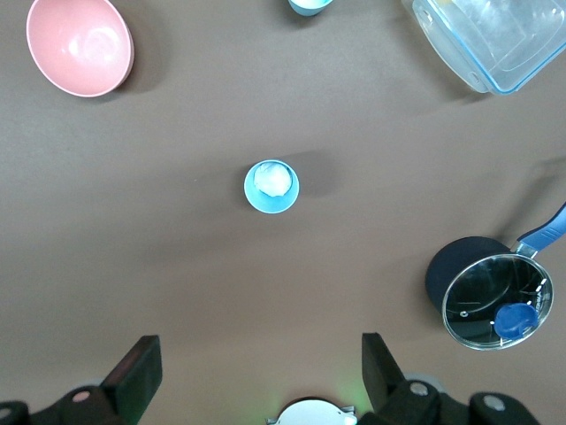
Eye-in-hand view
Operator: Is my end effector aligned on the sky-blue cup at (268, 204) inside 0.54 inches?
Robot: no
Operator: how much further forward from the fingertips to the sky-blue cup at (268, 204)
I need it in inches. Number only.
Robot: 15.4
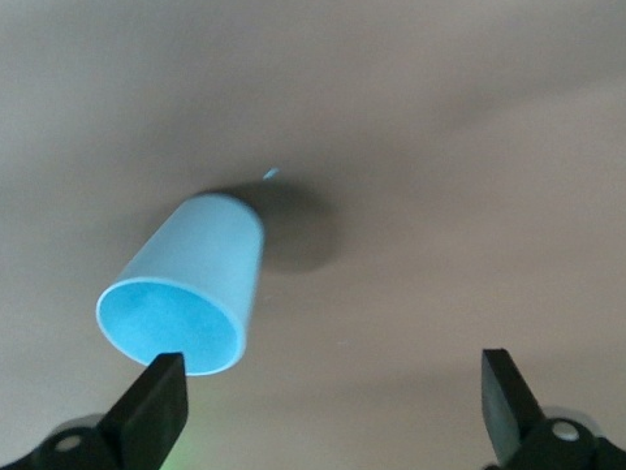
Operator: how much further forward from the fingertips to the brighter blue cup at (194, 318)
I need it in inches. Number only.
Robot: 4.4
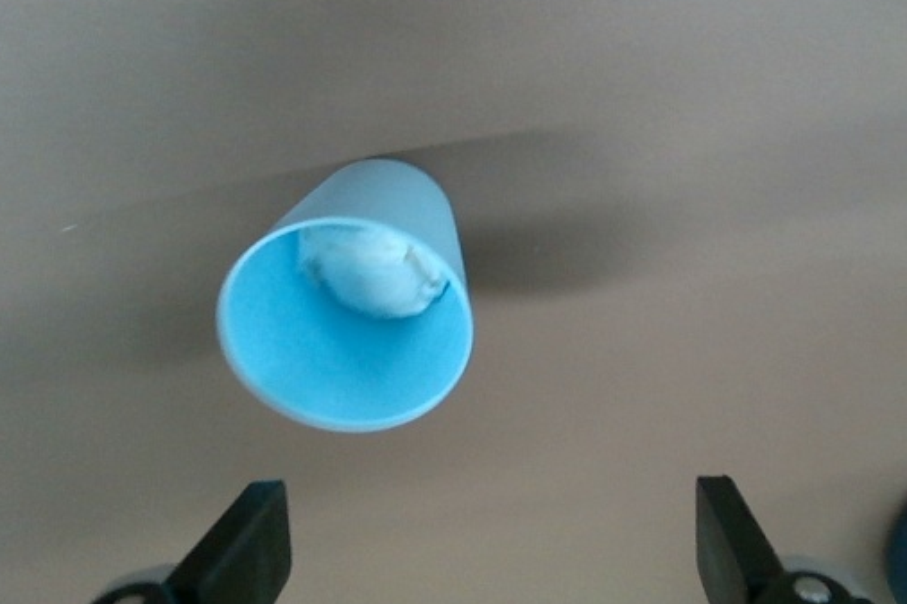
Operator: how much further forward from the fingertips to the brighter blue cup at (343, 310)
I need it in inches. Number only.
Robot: 4.6
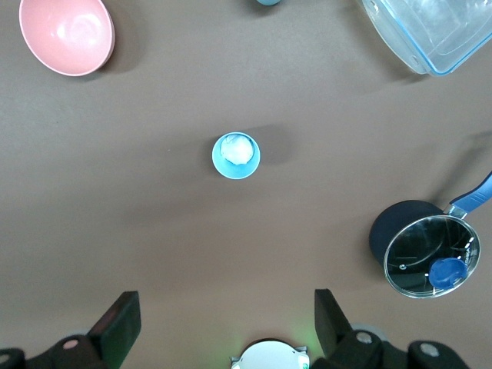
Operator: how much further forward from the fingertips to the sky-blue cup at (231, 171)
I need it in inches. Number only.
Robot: 15.2
